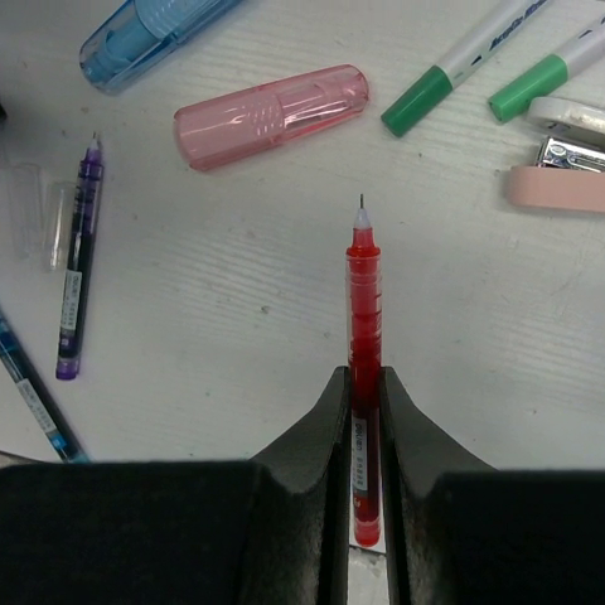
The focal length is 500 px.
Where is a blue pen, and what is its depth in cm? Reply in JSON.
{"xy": [15, 366], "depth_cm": 25.0}
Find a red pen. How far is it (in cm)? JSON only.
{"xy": [362, 303], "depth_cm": 13.0}
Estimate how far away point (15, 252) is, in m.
0.244
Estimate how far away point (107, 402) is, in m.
0.257
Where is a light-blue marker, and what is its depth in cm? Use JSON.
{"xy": [148, 32], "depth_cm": 20.4}
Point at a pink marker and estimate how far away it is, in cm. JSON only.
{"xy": [274, 114], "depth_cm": 20.6}
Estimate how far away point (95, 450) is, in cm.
26.3
